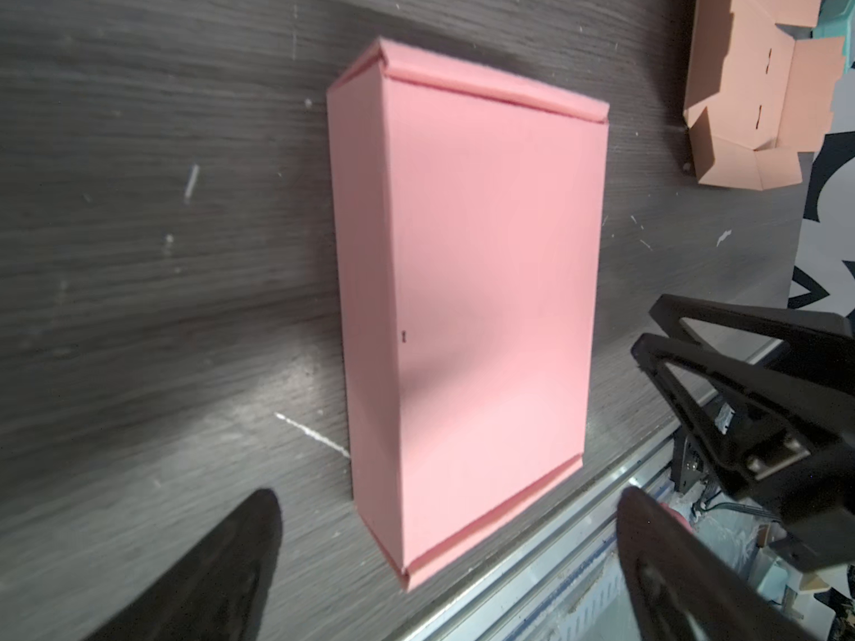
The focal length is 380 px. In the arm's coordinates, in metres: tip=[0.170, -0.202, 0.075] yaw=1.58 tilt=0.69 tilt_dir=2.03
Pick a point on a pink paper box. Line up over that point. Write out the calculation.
Pink paper box: at (469, 151)
Going straight down, the gripper lands at: (373, 445)
Offset right in the image ≈ 0.029 m
Offset up in the image ≈ 0.088 m
Image right, in the arm's axes = (cos(yaw), sin(yaw)) = (cos(1.58), sin(1.58)) = (-0.009, 1.000)
Image up, in the arm's axes = (-sin(yaw), cos(yaw)) = (-1.000, -0.009)
Move = offset right × image right + offset up × image up = 0.029 × (-0.009, 1.000) + 0.088 × (-1.000, -0.009) = (-0.088, 0.028) m
Goal = tip + move = (0.170, -0.202) + (-0.088, 0.028) = (0.082, -0.174) m
Distance to move = √((-0.088)² + 0.028²) = 0.092 m
Lined up to begin with (within 0.02 m)? 0.092 ≥ 0.02, so no
